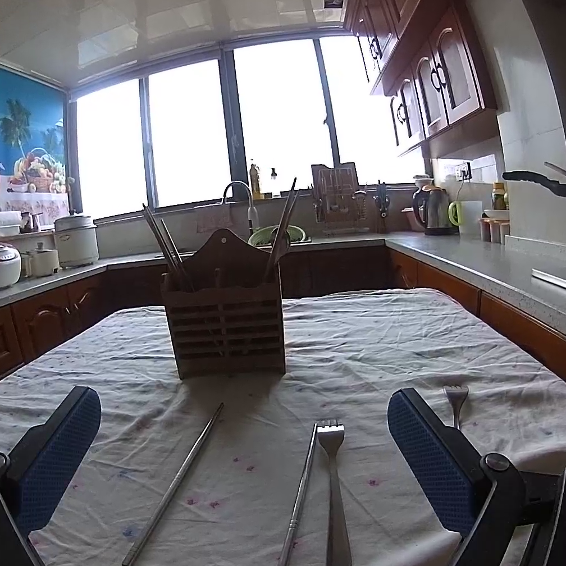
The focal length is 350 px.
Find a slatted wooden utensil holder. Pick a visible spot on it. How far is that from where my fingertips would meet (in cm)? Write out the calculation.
Where the fingertips would meet: at (244, 383), depth ≈ 12.9 cm
Slatted wooden utensil holder: at (227, 327), depth ≈ 42.6 cm
Forward = object depth − fingertip depth = 42.6 − 12.9 = 29.7 cm
Right of the fingertips ≈ -2.0 cm
Down from the fingertips ≈ 1.2 cm
Distance = √(forward² + right² + down²) = √(29.7² + (-2.0)² + 1.2²) = 29.8 cm
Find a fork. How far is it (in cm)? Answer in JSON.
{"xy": [339, 560], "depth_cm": 15.0}
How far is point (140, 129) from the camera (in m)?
2.352
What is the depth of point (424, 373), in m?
0.359
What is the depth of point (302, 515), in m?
0.196
